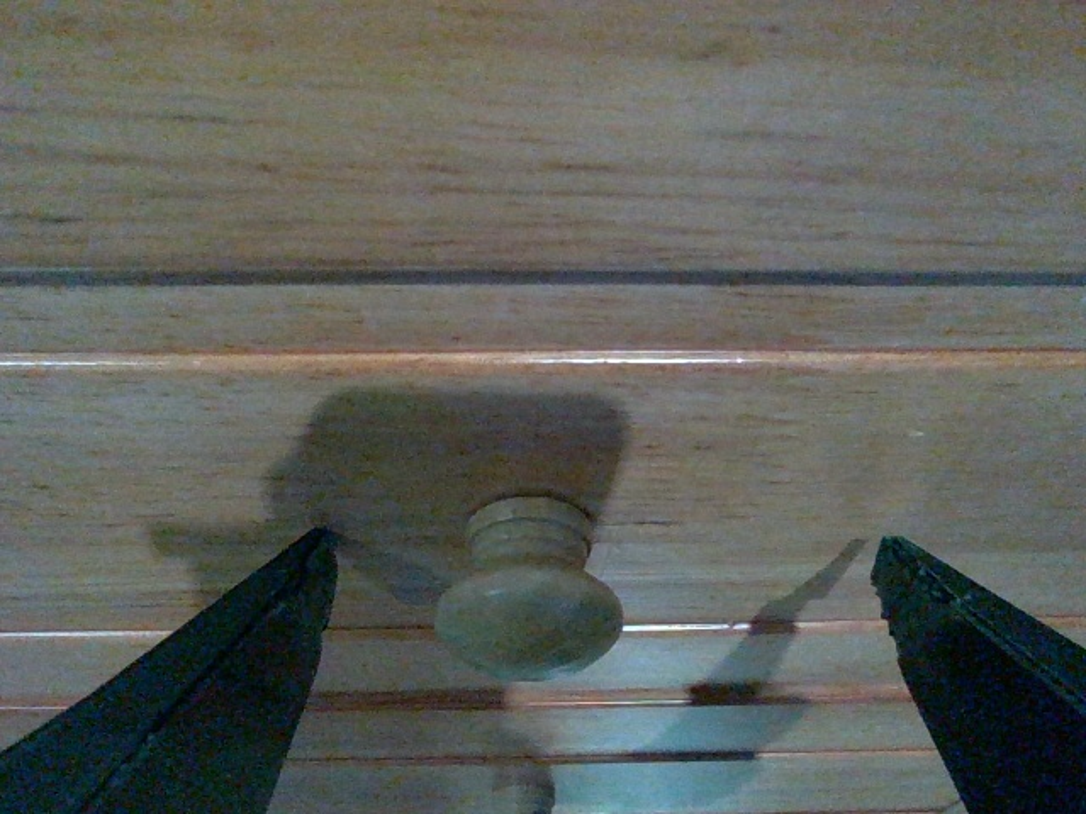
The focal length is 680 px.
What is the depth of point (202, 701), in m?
0.07
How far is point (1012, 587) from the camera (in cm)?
11.5
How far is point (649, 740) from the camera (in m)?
0.16
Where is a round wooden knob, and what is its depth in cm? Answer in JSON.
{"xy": [530, 601], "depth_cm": 8.1}
